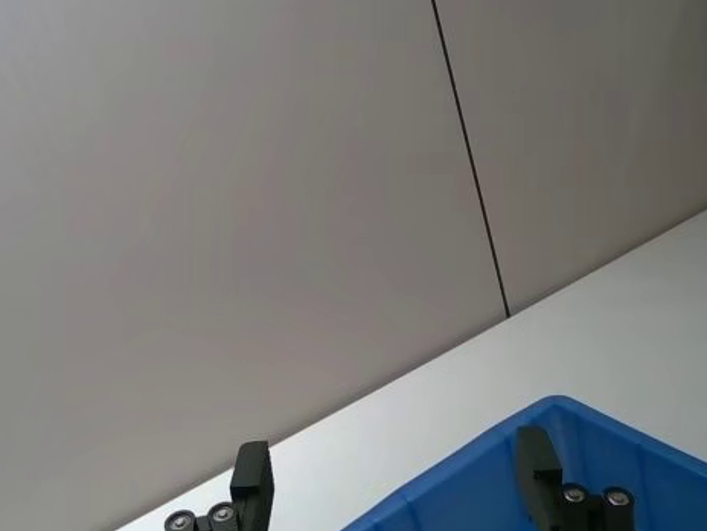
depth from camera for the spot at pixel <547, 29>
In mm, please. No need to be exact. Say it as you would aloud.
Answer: Six hundred four millimetres.
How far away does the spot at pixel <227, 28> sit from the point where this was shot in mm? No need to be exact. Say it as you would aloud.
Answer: Four hundred sixty-nine millimetres.
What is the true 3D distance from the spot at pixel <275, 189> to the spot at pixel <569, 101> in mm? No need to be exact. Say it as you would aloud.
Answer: Three hundred forty-two millimetres.
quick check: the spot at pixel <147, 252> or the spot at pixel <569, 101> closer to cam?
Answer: The spot at pixel <147, 252>.
